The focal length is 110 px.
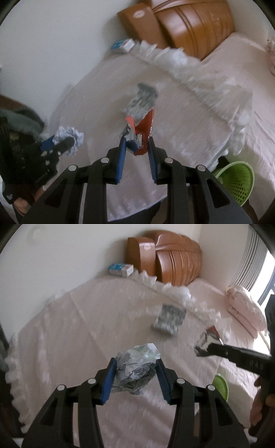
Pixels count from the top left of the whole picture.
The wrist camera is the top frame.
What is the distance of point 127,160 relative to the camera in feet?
0.668

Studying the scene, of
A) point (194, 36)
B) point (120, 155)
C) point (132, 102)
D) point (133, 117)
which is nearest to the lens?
point (120, 155)

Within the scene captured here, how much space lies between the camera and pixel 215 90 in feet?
0.594

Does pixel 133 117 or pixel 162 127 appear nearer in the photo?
pixel 162 127

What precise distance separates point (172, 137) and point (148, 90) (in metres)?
0.111

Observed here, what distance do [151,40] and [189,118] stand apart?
418mm

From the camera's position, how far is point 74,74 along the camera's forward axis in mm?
458

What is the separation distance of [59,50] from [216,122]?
619 mm

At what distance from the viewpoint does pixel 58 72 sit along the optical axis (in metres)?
0.404

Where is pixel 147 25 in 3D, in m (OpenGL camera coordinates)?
(0.047, 0.390, -0.373)

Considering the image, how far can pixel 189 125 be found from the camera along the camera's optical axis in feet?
0.611

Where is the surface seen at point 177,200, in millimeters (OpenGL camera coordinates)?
(21, -46, -40)

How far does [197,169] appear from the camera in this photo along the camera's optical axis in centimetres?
6.2

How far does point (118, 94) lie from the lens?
0.312 meters

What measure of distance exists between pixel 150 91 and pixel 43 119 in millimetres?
656

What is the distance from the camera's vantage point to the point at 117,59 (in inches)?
16.99

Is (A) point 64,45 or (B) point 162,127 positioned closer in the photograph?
(B) point 162,127
